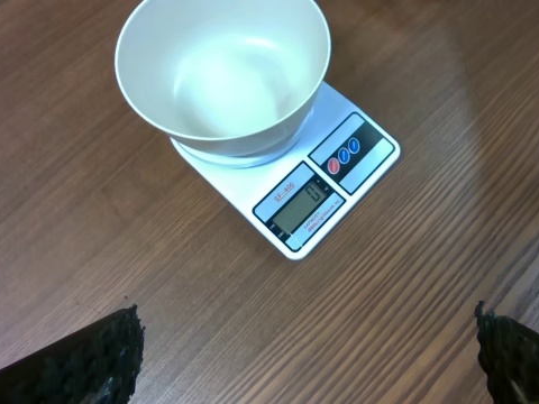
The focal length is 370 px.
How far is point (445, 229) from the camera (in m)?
0.342
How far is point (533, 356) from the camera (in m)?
0.076
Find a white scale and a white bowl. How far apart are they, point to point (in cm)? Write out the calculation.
White scale: pixel (293, 185), depth: about 33.1 cm
White bowl: pixel (221, 60), depth: about 34.6 cm
Gap across the image: about 13.9 cm
Depth gap = 34.6 - 33.1 = 1.5 cm
Straight-line distance = sqrt(gap across the image^2 + depth gap^2) = sqrt(13.9^2 + 1.5^2) = 14.0 cm
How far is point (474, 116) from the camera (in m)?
0.381
